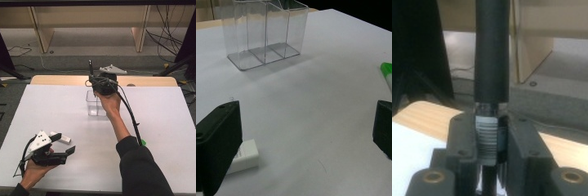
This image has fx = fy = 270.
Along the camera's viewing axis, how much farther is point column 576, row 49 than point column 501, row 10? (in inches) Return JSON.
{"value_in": 82.4}
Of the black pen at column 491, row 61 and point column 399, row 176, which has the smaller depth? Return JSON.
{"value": "black pen at column 491, row 61"}
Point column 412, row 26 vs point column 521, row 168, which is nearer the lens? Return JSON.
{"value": "point column 521, row 168"}
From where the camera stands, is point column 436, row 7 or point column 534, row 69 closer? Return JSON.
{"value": "point column 436, row 7"}
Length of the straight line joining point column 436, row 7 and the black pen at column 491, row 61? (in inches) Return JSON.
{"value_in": 47.6}
